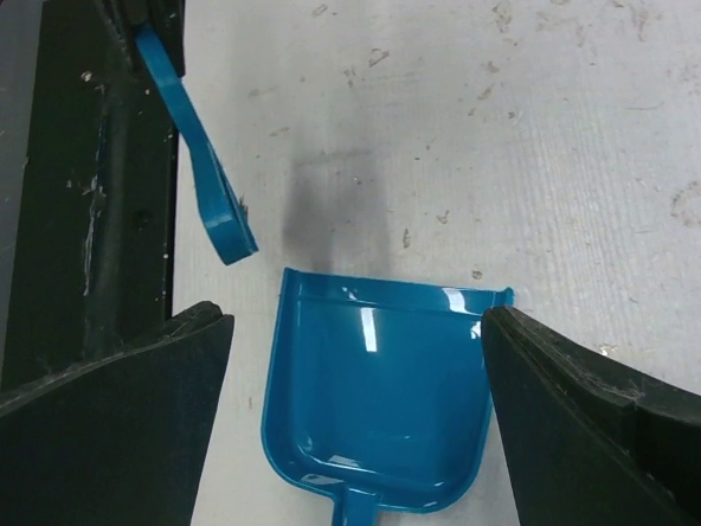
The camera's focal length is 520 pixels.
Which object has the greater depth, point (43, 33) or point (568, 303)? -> Point (43, 33).
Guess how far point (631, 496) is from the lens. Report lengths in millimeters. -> 68 mm.
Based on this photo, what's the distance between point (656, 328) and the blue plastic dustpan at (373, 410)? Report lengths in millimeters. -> 148 mm.
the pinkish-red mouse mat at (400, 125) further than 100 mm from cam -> I'd need a view that shows the pinkish-red mouse mat, and this one doesn't.
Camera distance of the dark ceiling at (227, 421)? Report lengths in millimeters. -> I can't tell, because I don't see any dark ceiling.
